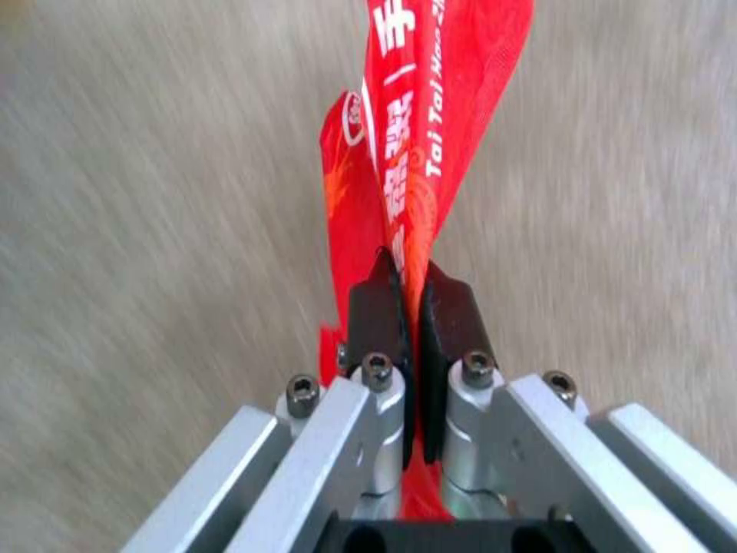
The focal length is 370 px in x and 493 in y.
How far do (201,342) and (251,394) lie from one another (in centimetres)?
4.6

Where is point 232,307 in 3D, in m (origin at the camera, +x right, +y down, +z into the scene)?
(-0.098, 0.017, 0.263)

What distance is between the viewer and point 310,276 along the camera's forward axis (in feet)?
0.883

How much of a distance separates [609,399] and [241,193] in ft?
0.933

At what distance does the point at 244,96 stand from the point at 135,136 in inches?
3.62

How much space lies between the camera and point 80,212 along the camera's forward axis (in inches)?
11.17

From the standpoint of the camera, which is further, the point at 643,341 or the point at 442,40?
the point at 643,341

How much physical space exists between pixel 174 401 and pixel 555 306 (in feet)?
0.872

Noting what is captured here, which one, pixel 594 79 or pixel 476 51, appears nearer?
pixel 476 51

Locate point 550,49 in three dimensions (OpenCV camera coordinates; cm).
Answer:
(16.0, -15.0, 32.6)

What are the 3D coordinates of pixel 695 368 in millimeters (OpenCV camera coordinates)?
(222, 48, 249)

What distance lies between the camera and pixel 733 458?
0.233 meters

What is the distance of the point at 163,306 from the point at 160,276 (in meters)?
0.018

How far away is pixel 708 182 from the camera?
288 mm

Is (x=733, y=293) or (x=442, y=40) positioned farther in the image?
(x=733, y=293)

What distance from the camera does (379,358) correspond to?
3.60 inches

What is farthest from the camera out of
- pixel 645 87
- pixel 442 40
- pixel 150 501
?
pixel 645 87

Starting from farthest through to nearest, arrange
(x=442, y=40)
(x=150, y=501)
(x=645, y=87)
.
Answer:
(x=645, y=87) > (x=150, y=501) > (x=442, y=40)

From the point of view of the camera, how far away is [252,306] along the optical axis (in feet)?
0.861

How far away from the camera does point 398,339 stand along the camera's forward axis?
0.099m

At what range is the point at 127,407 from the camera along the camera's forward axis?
0.800 feet

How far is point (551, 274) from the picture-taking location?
0.878 feet

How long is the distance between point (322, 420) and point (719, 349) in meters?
0.308
